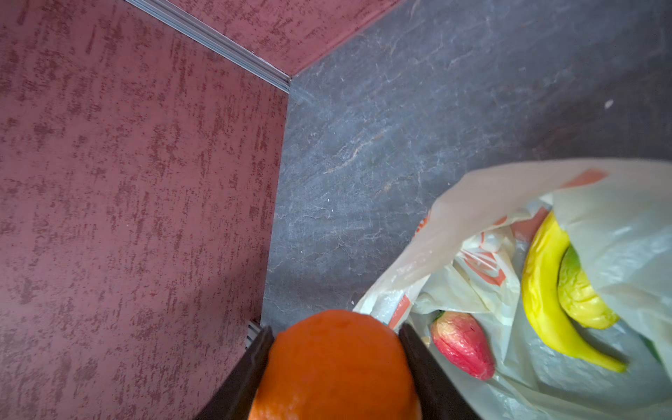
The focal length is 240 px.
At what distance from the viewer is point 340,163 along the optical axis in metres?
0.53

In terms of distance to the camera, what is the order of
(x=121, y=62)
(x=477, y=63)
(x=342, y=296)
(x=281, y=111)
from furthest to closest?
(x=281, y=111)
(x=121, y=62)
(x=342, y=296)
(x=477, y=63)

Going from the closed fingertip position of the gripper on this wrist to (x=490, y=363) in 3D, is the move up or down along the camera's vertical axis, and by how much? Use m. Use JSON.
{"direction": "down", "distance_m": 0.116}

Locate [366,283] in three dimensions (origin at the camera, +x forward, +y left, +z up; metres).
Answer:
(0.431, -0.064, -0.137)

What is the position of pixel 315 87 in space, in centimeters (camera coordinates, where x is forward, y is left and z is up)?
(64.6, 4.5, 29.8)

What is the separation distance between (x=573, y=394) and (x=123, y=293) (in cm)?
76.0

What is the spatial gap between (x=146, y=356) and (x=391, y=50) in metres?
0.83

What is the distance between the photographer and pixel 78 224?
476 mm

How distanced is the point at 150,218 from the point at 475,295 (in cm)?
66.2

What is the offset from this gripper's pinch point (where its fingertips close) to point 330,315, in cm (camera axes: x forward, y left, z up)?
(-1.2, 0.0, 1.4)

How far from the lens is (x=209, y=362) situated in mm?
640

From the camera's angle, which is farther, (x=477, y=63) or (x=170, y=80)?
(x=170, y=80)

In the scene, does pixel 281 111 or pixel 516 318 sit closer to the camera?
pixel 516 318

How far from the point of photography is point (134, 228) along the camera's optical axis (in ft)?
1.76

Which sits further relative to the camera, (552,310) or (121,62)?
(121,62)

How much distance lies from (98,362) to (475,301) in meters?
0.72

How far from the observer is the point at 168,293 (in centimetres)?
57.8

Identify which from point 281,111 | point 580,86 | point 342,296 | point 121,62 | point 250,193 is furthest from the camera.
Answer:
point 281,111

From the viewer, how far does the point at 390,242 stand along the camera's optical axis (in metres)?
0.41

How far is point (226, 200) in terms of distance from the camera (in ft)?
2.22

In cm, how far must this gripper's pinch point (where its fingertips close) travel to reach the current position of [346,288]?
38.6

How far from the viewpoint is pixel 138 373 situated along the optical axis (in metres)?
0.54

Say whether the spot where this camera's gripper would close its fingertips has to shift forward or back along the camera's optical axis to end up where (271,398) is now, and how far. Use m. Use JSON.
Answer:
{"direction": "back", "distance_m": 0.029}

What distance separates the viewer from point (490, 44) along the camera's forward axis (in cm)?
33.6

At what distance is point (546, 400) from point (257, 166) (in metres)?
0.74

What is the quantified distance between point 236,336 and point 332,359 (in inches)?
29.79

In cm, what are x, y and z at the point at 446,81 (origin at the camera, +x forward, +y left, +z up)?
(37.7, -18.3, 18.4)
